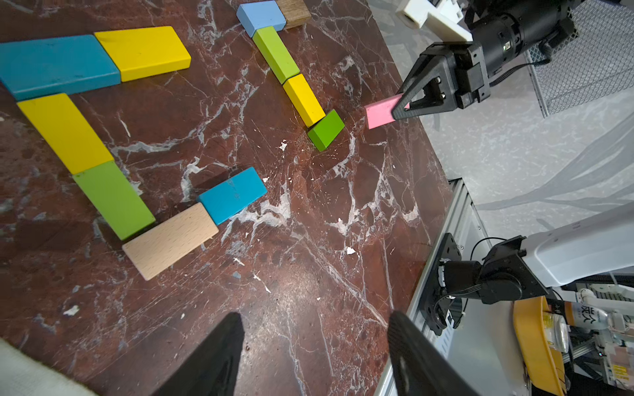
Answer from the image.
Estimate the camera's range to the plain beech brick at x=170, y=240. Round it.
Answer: 0.17 m
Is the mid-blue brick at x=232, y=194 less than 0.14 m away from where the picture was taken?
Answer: no
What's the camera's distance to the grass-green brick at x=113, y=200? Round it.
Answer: 0.16 m
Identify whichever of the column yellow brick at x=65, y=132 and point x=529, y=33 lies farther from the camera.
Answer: point x=529, y=33
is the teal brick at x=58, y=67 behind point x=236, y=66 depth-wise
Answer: no
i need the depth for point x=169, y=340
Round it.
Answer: 0.17 m
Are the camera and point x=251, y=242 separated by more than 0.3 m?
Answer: no
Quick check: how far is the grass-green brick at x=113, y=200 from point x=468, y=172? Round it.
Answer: 0.74 m
